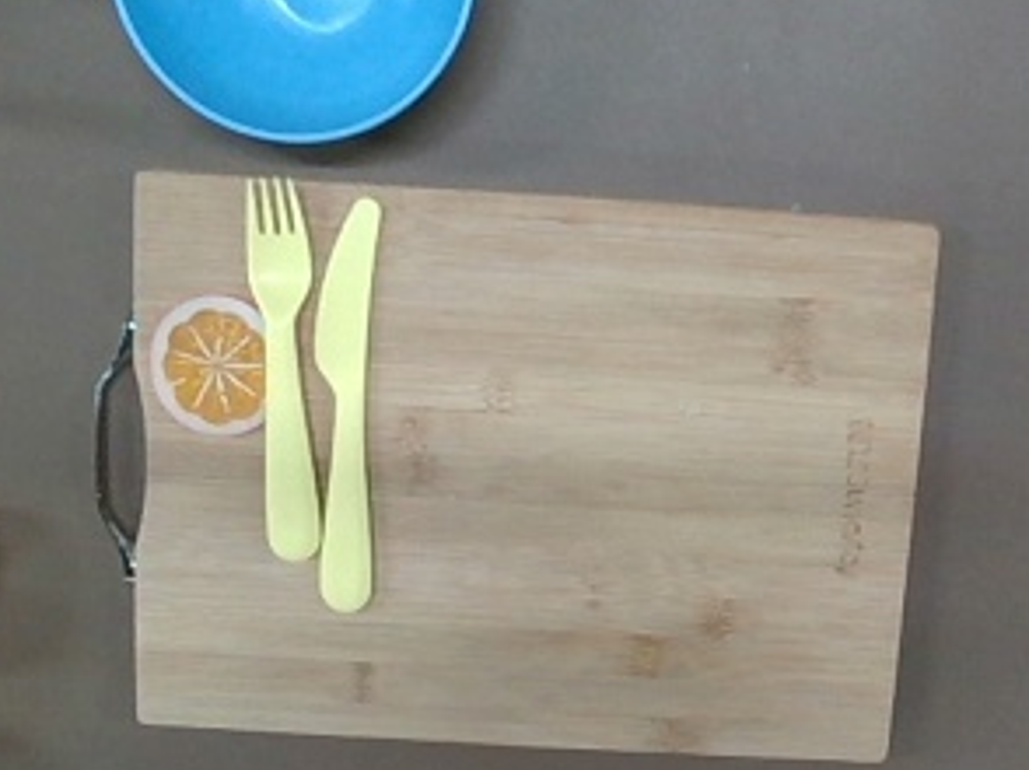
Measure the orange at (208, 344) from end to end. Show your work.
True size ≈ 5.6 cm
Edges: (208, 295), (208, 432)
Apparent size = 432 − 295 = 137 px
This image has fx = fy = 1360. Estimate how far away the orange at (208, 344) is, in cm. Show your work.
Depth = focal length × true size / apparent size = 1360 × 5.6 / 137 = 55.6 cm
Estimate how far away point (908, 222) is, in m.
0.575
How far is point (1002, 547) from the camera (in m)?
0.600
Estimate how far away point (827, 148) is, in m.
0.569
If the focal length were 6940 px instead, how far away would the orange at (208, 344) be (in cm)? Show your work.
Depth = focal length × true size / apparent size = 6940 × 5.6 / 137 = 283.7 cm
